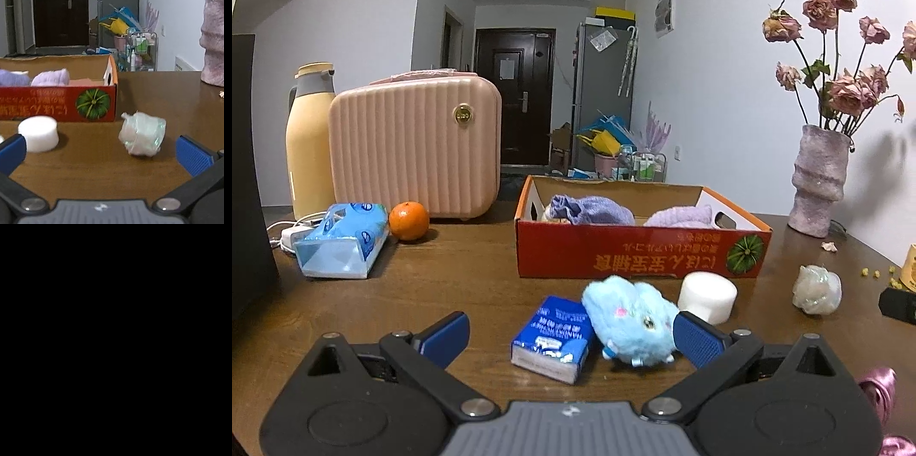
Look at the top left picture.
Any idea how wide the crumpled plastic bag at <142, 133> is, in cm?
6.0 centimetres

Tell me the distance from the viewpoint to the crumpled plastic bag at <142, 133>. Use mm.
290 millimetres

